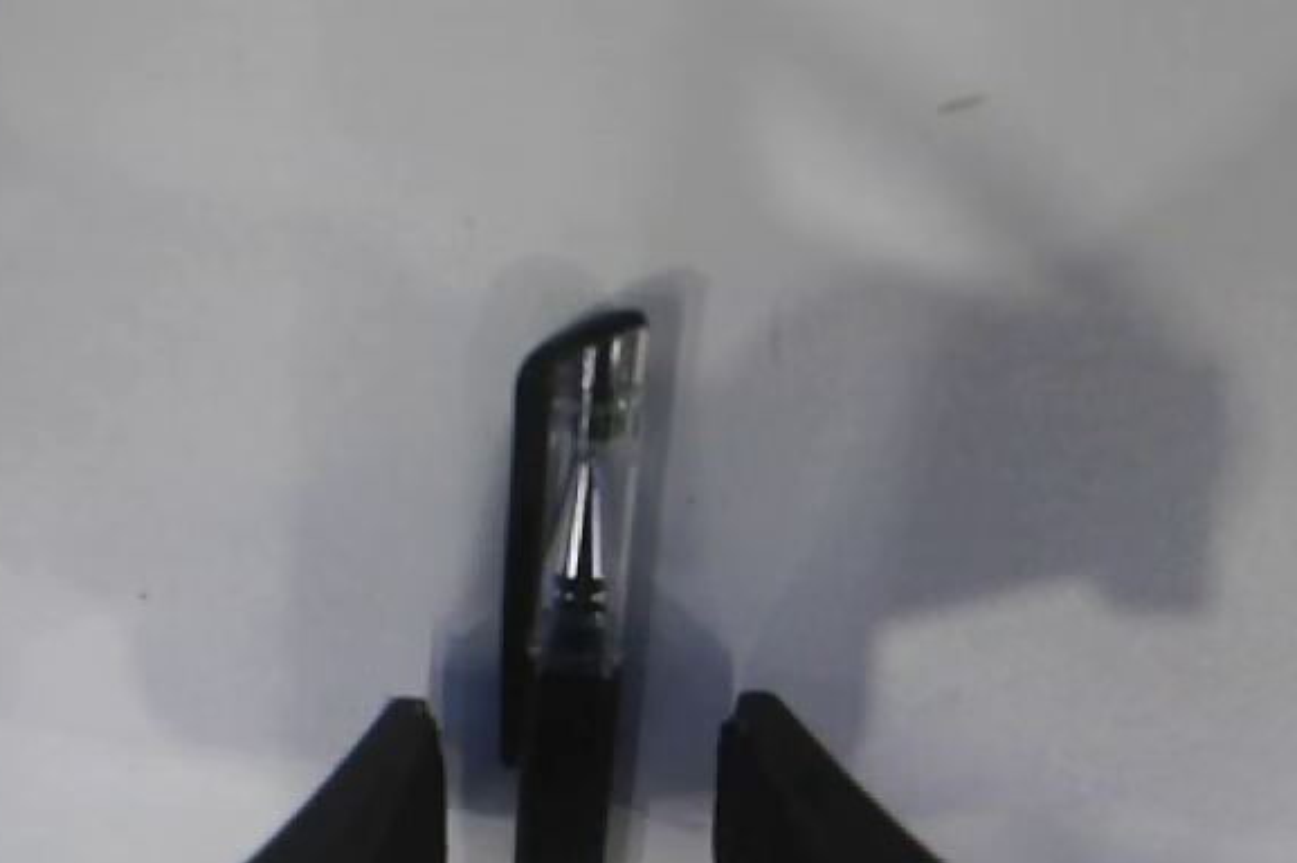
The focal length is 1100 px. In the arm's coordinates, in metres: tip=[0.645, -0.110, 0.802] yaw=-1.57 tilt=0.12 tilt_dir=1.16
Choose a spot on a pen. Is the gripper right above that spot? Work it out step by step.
Pen: at (572, 677)
Where the gripper would land: (571, 727)
Offset right in the picture ≈ 0.000 m
Offset up in the picture ≈ 0.007 m
Picture right, in the arm's axes = (cos(yaw), sin(yaw)) = (cos(-1.57), sin(-1.57)) = (0.001, -1.000)
Picture up, in the arm's axes = (-sin(yaw), cos(yaw)) = (1.000, 0.001)
Move = offset right * picture right + offset up * picture up = 0.000 * (0.001, -1.000) + 0.007 * (1.000, 0.001) = (0.007, 0.000) m
Goal = tip + move = (0.645, -0.110) + (0.007, 0.000) = (0.652, -0.110) m
Distance to move = sqrt(0.007^2 + 0.000^2) = 0.007 m
Lined up (within 0.02 m)? 0.007 < 0.02, so yes
